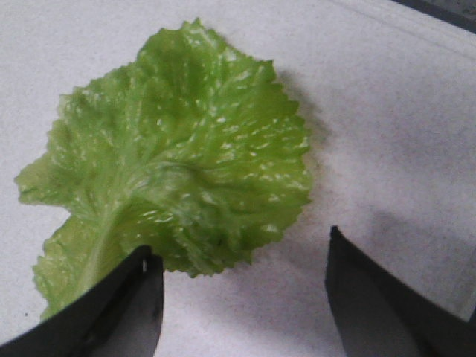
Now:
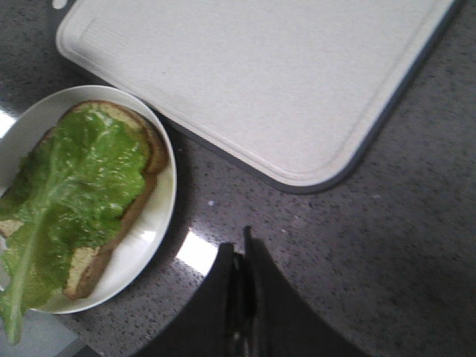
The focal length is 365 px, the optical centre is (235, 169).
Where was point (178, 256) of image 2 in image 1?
out of view
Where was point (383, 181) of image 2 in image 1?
out of view
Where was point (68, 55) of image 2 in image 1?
out of view
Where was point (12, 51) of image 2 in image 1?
out of view
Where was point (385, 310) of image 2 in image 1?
out of view
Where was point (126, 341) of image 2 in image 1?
out of view
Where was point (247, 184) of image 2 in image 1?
out of view
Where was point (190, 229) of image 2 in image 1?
out of view
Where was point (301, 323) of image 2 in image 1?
on the gripper
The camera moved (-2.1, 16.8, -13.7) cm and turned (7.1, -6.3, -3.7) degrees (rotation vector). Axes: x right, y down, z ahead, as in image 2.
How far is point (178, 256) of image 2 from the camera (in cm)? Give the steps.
Same point in image 1: out of view, so can't triangulate
Depth: about 27.9 cm
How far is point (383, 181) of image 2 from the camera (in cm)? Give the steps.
Same point in image 1: out of view, so can't triangulate
Depth: about 25.4 cm
